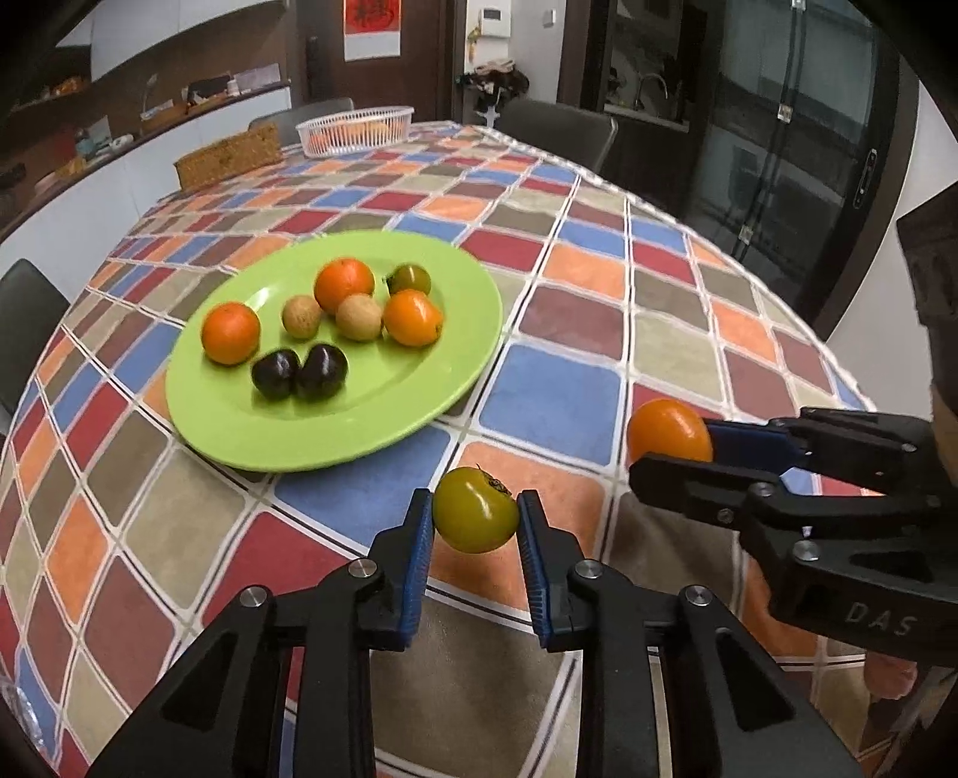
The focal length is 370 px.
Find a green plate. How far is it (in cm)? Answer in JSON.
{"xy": [372, 431], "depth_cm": 15.4}
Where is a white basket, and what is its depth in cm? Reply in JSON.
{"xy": [355, 130], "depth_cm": 56.2}
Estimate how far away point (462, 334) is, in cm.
20.0
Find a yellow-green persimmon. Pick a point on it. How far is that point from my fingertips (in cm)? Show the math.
Where the fingertips would meet: at (474, 502), depth ≈ 13.1 cm
Yellow-green persimmon: at (475, 510), depth ≈ 10.9 cm
Ahead = object depth - fingertip depth = 10.9 - 13.1 = -2.2 cm
Right of the fingertips ≈ 0.0 cm
Down from the fingertips ≈ -0.3 cm
Straight-line distance = √(ahead² + right² + down²) = √((-2.2)² + 0.0² + (-0.3)²) = 2.2 cm
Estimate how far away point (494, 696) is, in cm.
10.5
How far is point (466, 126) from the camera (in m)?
0.775
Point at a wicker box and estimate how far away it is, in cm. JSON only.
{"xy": [229, 157], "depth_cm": 53.1}
